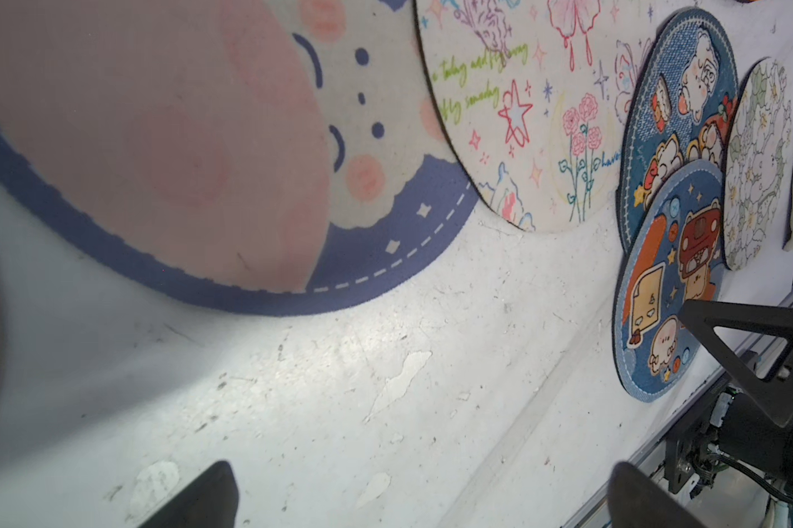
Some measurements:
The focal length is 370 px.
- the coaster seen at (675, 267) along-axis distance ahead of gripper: 0.196 m
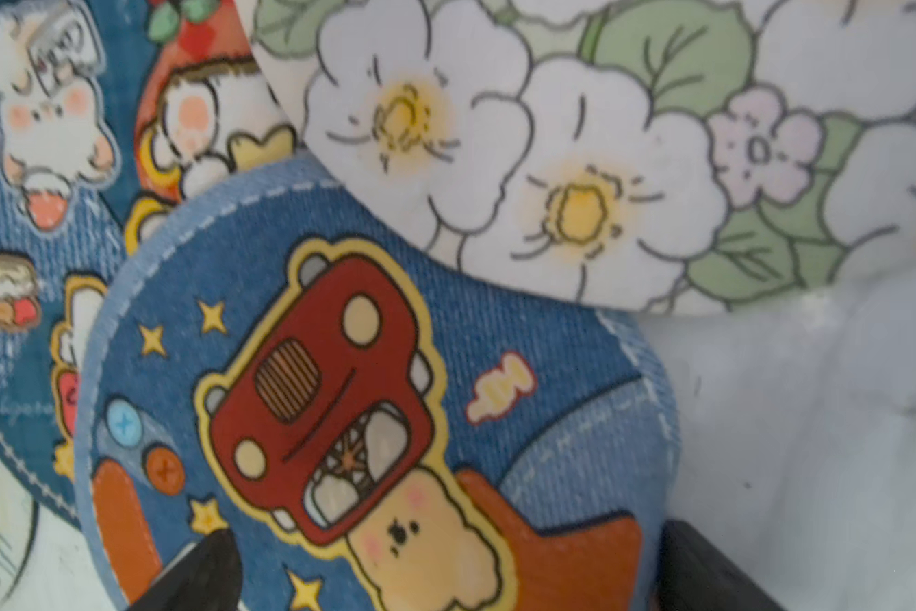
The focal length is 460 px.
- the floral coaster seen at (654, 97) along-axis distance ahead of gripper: 0.028 m
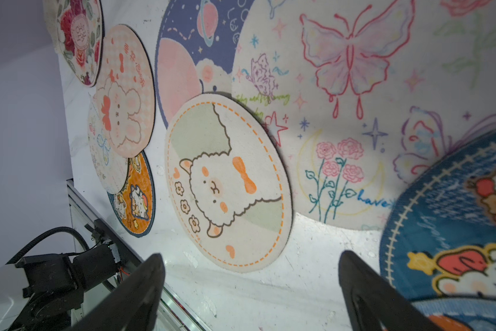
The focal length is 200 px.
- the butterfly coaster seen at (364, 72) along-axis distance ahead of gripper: 0.072 m
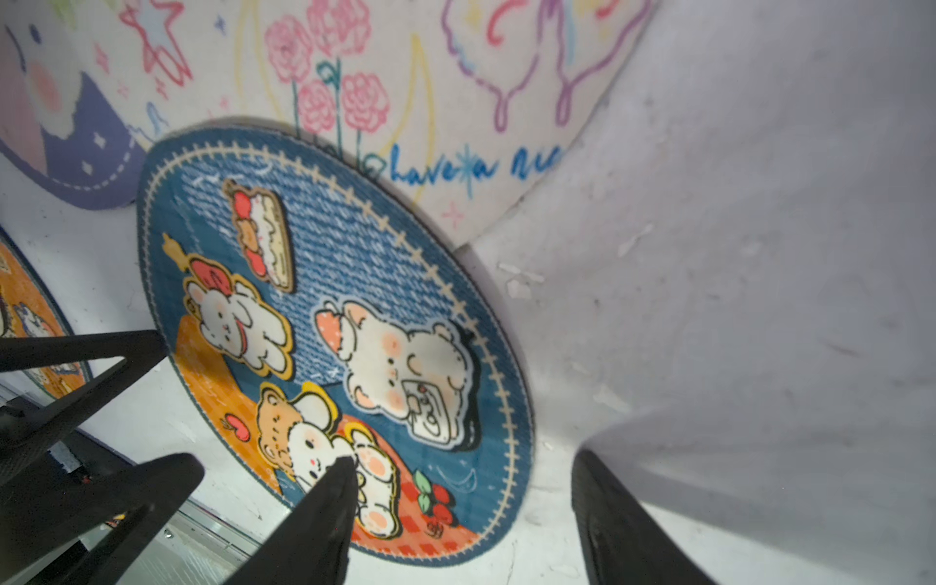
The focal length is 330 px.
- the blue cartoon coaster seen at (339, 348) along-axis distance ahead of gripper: 0.029 m
